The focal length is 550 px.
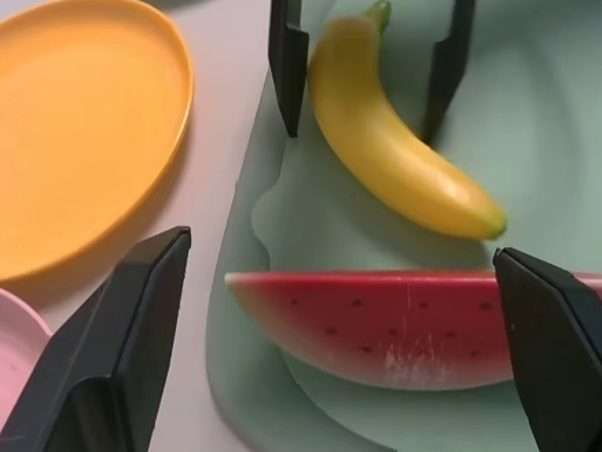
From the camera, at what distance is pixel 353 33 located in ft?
0.846

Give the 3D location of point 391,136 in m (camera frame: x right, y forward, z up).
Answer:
(0.038, 0.228, 0.037)

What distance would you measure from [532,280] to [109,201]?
22.0 centimetres

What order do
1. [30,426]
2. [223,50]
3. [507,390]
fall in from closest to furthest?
[30,426], [507,390], [223,50]

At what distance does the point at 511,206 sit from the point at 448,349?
0.084 metres

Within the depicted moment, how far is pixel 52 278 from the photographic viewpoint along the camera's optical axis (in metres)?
0.262

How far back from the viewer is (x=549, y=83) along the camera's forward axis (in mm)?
251

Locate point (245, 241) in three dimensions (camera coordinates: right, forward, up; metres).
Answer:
(-0.025, 0.247, -0.007)

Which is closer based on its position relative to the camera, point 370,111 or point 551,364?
point 551,364

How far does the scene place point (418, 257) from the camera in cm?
22.6

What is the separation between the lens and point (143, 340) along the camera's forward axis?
91 mm

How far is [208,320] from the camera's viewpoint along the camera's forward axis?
0.767 ft

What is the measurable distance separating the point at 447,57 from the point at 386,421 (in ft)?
0.503

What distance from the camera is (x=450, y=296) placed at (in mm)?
155

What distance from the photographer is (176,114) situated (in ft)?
0.933

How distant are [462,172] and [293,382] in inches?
4.23

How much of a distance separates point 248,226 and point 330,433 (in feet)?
0.325

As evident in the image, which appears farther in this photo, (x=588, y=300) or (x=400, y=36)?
(x=400, y=36)

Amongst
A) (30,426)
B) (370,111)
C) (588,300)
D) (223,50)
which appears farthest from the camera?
(223,50)

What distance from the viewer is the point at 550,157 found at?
0.233m

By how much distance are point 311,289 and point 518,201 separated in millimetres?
115

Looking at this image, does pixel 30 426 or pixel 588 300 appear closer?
pixel 30 426

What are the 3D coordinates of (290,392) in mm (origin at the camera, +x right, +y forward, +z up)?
(-4, 207, -64)
